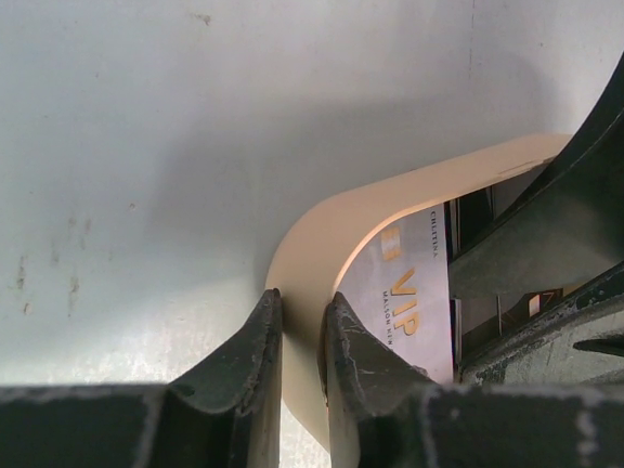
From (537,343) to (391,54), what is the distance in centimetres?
11.6

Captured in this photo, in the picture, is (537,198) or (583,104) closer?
(537,198)

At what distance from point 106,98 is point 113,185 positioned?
0.024 meters

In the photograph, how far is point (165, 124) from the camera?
137mm

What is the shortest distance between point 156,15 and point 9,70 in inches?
1.60

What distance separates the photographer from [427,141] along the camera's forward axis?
199mm

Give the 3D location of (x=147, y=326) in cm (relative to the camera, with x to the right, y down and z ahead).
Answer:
(-5.2, 2.9, 14.7)

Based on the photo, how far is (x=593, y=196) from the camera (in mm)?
162

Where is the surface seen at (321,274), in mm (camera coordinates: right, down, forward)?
(3, 12, 132)

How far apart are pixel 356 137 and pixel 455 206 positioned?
45 mm

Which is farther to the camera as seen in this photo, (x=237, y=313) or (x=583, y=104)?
(x=583, y=104)

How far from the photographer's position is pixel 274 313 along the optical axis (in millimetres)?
120

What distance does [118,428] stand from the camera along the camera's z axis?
0.104 feet

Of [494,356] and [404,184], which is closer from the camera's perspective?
[494,356]

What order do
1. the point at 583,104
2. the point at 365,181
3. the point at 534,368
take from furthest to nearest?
the point at 583,104 > the point at 365,181 > the point at 534,368

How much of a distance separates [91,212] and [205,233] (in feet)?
0.114

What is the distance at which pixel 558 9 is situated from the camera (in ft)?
0.756

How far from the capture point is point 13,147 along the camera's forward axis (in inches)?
4.63

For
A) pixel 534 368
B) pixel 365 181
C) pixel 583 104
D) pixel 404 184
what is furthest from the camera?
pixel 583 104

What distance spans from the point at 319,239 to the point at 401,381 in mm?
71

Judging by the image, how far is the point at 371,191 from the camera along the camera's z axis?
0.526 ft

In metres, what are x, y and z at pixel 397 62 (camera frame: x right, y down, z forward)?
(0.033, -0.066, 0.181)

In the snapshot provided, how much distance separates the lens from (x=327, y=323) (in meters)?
0.120
